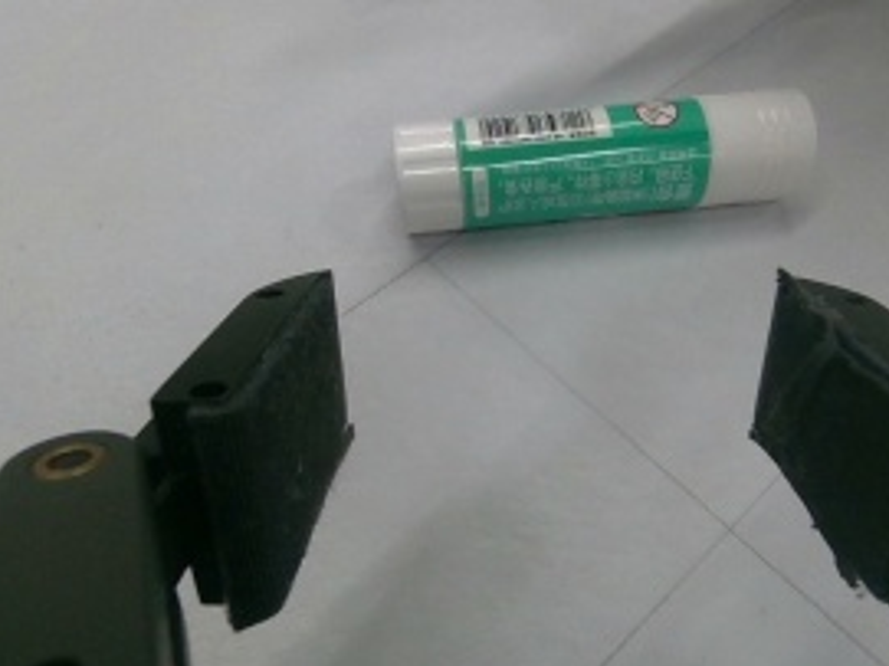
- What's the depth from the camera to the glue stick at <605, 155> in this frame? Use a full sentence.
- In this image, the depth of the glue stick at <605, 155> is roughly 15.8 cm.
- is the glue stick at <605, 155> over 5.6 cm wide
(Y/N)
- N
